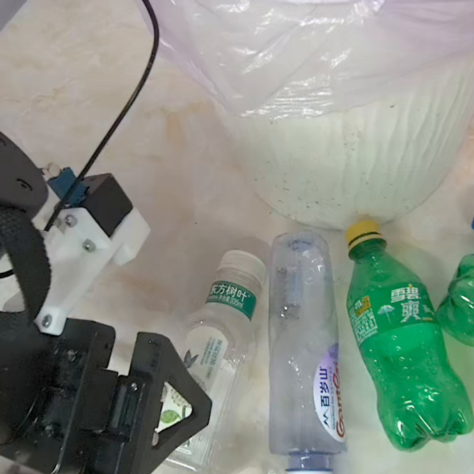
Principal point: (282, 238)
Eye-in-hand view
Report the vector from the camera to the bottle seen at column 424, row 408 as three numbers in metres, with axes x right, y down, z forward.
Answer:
(0.102, 0.110, 0.304)
